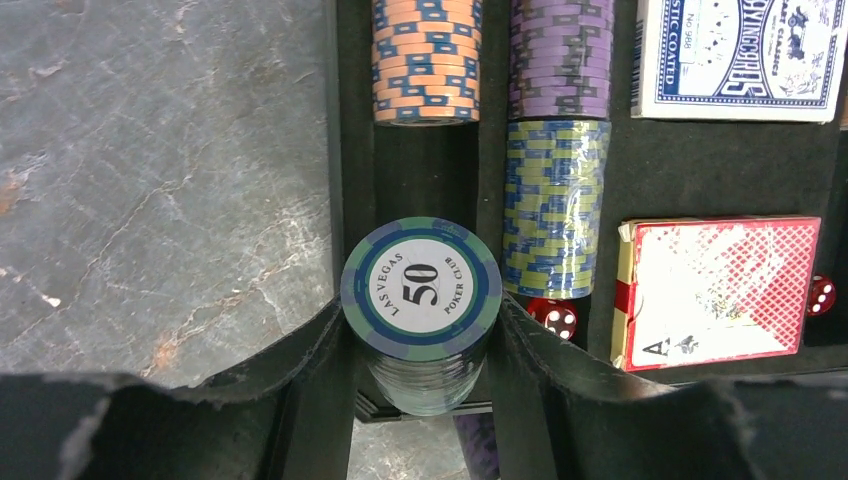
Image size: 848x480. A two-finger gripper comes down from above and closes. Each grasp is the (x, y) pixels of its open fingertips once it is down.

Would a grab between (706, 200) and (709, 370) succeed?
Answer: Yes

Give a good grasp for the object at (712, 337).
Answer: [[697, 378], [720, 191]]

